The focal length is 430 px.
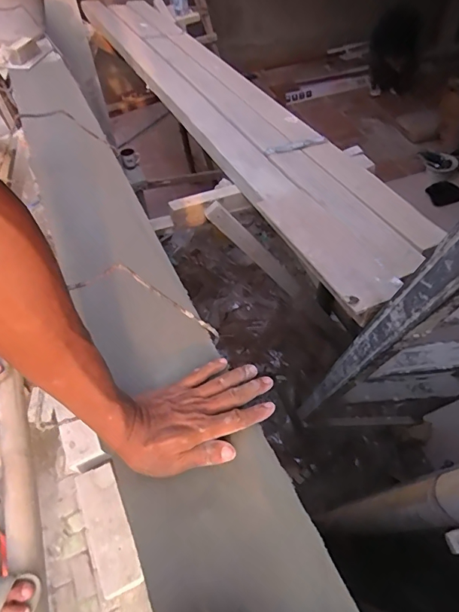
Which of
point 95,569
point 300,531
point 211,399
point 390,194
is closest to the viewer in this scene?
point 300,531

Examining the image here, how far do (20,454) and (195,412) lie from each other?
69.4 centimetres

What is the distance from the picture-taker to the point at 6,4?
1.080 metres

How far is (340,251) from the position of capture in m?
1.038

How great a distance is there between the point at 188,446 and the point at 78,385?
0.119 meters

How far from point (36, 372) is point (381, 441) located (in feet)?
6.212

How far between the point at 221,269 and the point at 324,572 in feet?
7.713

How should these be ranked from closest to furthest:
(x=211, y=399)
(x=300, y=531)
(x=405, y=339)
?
(x=300, y=531), (x=211, y=399), (x=405, y=339)

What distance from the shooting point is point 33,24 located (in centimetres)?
111.9

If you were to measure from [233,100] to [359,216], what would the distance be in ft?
2.522

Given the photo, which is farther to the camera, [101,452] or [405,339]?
[101,452]

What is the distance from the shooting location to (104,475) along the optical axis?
2.102m

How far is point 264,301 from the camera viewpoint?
2321 mm

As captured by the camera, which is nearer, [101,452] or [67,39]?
[67,39]

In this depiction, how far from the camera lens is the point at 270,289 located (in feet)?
7.744

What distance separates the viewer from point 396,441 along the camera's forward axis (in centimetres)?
193.4

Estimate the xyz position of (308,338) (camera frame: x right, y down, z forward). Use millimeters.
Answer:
(387, 157, 2123)

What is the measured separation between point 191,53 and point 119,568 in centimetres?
228.0

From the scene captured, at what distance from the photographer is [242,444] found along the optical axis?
436 mm

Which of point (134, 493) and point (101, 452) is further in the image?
point (101, 452)

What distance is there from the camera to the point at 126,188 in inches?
29.01

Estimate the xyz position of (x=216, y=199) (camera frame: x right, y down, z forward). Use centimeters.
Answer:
(-4.0, -32.1, 129.7)

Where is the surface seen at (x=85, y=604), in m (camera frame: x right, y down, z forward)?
(-0.640, 1.321, 1.904)
